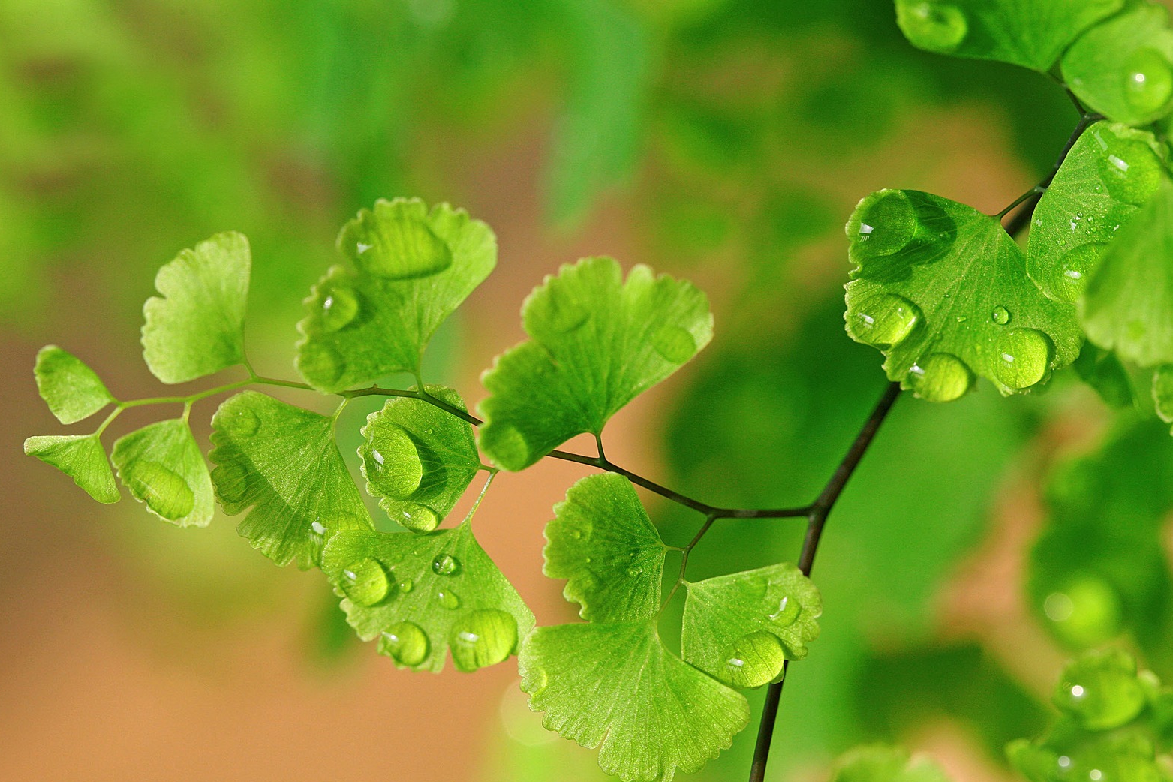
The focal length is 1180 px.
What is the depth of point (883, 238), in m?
0.057
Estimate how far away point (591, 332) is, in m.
0.060
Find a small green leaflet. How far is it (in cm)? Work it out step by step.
Position in the image: (951, 297)
Edges: (850, 222), (1049, 372)
Size in pixels = sqrt((1049 - 850)**2 + (372 - 222)**2) = 249 px
Physical size ~ 1.2 cm
Distance from the camera = focal length * physical size / size in pixels = 1180 * 1.2 / 249 = 5.7 cm
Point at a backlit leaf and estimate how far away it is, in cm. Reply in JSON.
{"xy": [282, 477], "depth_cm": 6.3}
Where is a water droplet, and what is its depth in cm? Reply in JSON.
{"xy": [1101, 690], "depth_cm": 7.4}
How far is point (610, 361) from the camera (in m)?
0.061
